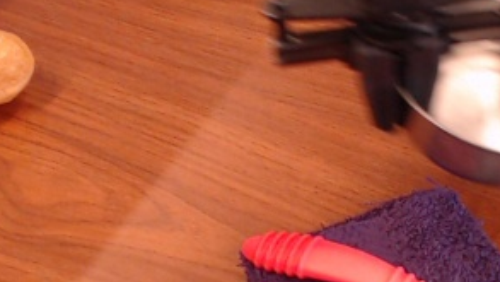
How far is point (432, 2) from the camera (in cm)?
39.2
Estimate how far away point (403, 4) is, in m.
0.39
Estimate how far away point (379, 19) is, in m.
0.42
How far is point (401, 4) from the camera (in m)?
0.39
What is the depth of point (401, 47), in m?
0.42
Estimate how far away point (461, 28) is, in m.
0.41
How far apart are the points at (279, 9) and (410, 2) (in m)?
0.05
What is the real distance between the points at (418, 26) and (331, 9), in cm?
3.8
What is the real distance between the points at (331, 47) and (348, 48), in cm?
0.7
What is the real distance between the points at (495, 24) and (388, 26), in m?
0.04
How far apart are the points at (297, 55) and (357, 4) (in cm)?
3.4
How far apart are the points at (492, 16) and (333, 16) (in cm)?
6.5
